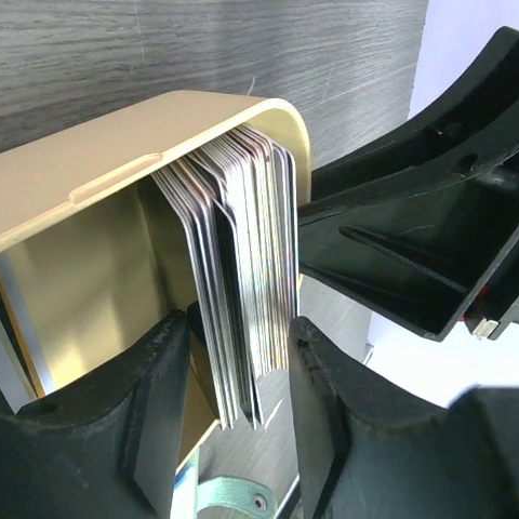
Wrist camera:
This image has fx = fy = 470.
To be level with the beige tray at (100, 269), the gripper must still advance 0.8 cm.
The sideways correction needed to align the end effector with the beige tray at (100, 269) is 4.2 cm left.
